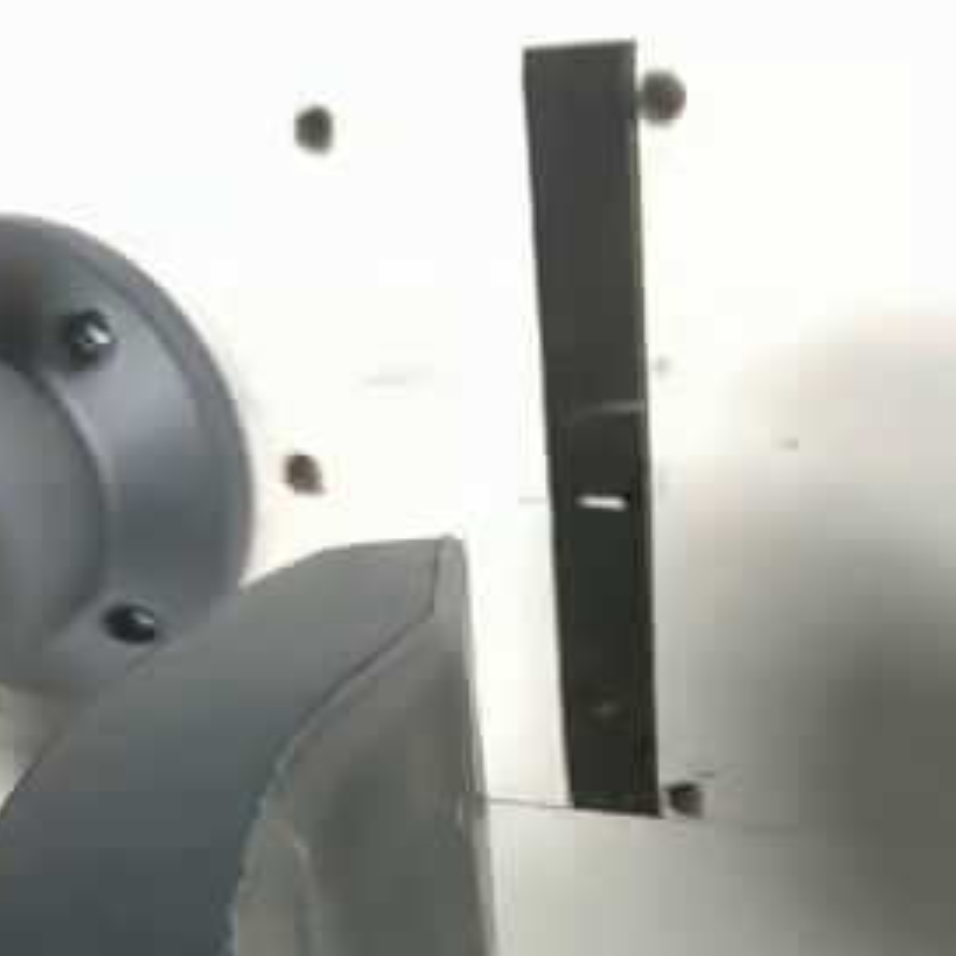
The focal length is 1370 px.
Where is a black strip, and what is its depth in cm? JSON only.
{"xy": [576, 85], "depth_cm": 23.4}
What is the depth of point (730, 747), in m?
0.276
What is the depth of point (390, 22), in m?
0.239
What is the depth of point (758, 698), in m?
0.270
